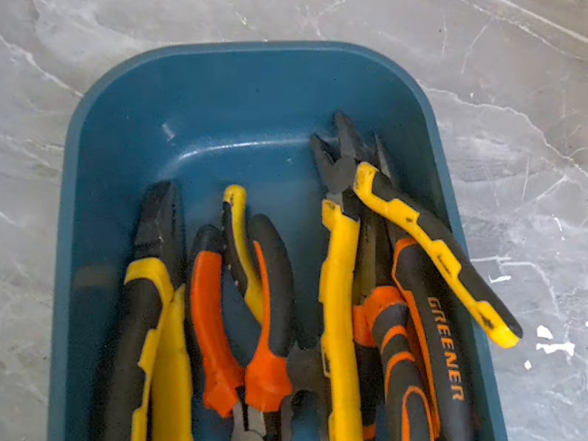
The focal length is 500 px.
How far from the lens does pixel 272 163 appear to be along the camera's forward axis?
311 mm

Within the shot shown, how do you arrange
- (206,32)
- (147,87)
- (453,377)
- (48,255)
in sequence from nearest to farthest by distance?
1. (453,377)
2. (147,87)
3. (48,255)
4. (206,32)

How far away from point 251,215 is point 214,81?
6.9 centimetres

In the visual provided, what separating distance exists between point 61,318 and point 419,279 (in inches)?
5.51

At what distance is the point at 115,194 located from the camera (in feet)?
0.883

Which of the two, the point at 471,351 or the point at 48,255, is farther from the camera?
the point at 48,255

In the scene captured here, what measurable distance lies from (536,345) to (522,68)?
187mm

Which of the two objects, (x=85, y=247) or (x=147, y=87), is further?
(x=147, y=87)

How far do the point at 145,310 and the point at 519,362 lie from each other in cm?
19.0

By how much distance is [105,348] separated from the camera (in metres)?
0.233

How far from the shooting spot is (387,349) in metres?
0.217

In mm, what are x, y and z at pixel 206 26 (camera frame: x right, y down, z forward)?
(-50, -116, 356)

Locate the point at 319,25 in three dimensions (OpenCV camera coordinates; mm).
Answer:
(21, -123, 354)

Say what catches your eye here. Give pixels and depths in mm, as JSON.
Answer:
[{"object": "storage box", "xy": [206, 131], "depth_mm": 304}]

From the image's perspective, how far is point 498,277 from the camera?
0.274 meters

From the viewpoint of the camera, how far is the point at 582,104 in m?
0.318

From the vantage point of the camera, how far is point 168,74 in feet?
0.881

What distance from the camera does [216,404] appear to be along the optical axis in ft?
0.797
